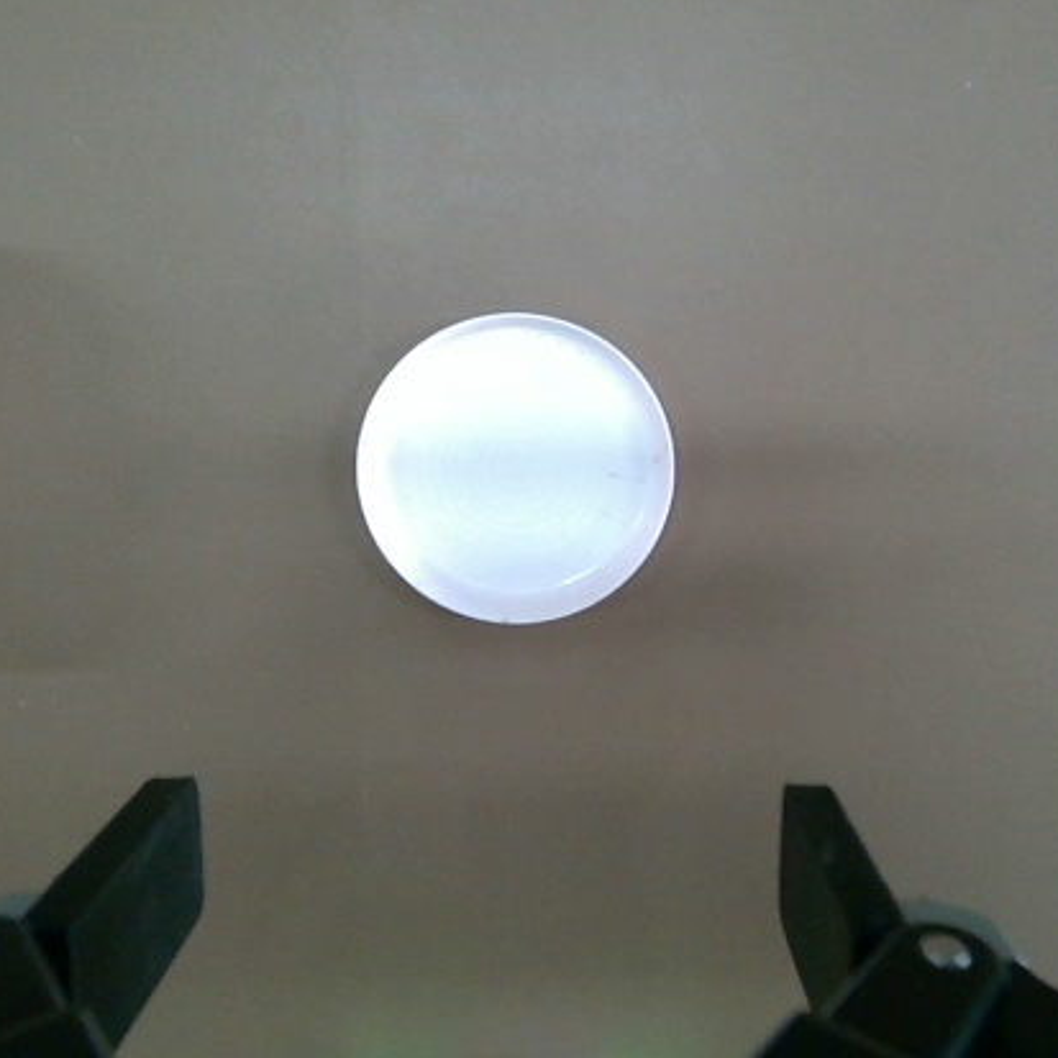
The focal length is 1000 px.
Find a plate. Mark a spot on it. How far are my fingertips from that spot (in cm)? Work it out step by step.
Where the fingertips would meet: at (502, 809), depth ≈ 16.4 cm
Plate: at (513, 449), depth ≈ 59.3 cm
Forward = object depth - fingertip depth = 59.3 - 16.4 = 42.9 cm
Right of the fingertips ≈ -2.2 cm
Down from the fingertips ≈ -5.9 cm
Total distance = √(forward² + right² + down²) = √(42.9² + (-2.2)² + (-5.9)²) = 43.4 cm
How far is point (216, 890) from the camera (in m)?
0.640
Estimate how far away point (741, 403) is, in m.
0.593
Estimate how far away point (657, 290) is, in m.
0.580
